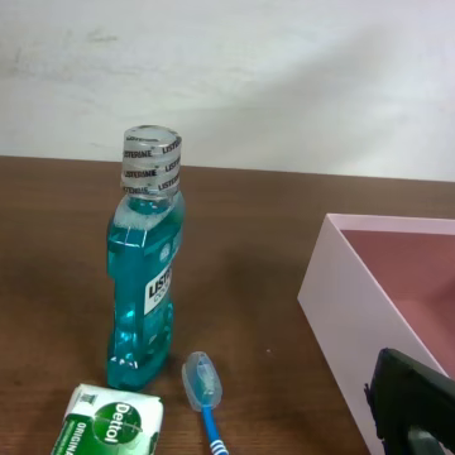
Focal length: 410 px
Input: How far across, left or right, is the green-and-white soap pack located at column 113, row 418 from the jaws (millimeters)?
Output: 36 mm to the left.
Input: Q: lateral offset of the teal mouthwash bottle located at column 145, row 223 from the end effector's fingertips. (Unit: millimeters)
Output: 16 mm to the left.
Input: Must the end effector translate rightward to align with the toothbrush located at column 199, row 377?
Output: Yes.
Input: In the camera on the hand, the green-and-white soap pack located at column 113, row 418 is how much up or down from the gripper center line (millimeters)?
Output: 126 mm down.
